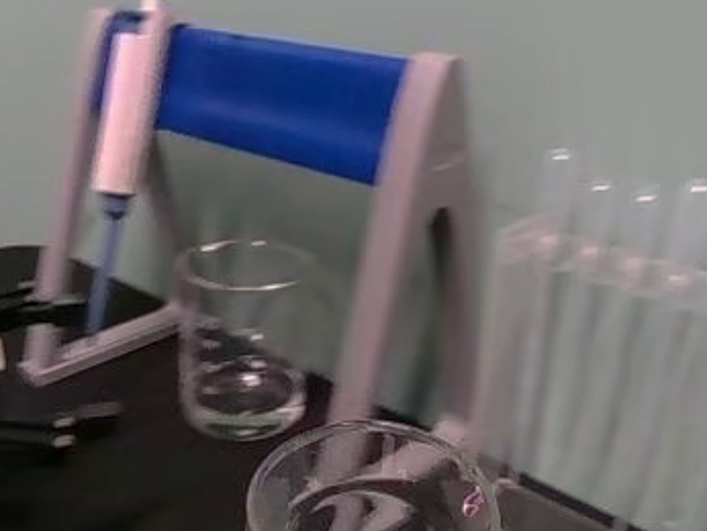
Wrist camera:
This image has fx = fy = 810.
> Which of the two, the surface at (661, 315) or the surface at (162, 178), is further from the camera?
surface at (162, 178)
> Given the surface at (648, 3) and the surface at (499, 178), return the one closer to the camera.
surface at (648, 3)
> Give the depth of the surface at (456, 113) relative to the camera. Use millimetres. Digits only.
422
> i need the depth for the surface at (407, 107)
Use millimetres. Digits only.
408
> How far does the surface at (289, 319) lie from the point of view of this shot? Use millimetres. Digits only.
533
